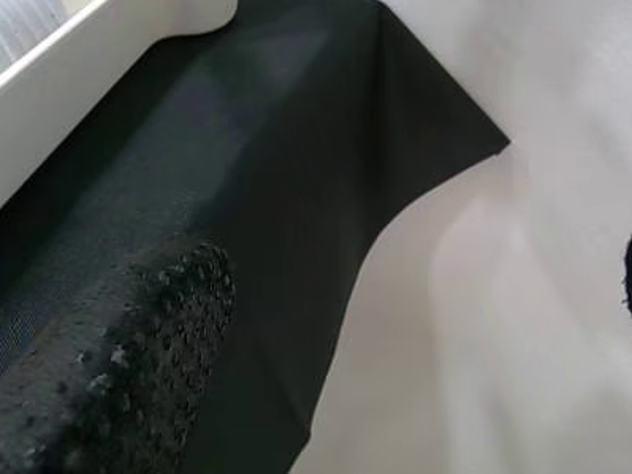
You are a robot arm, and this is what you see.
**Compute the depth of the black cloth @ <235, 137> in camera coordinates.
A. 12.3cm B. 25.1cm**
B.

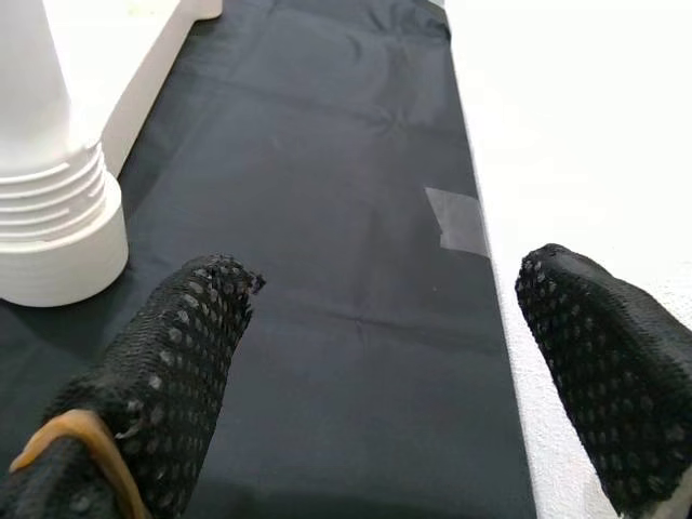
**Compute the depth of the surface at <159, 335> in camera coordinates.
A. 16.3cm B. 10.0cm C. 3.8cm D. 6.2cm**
D.

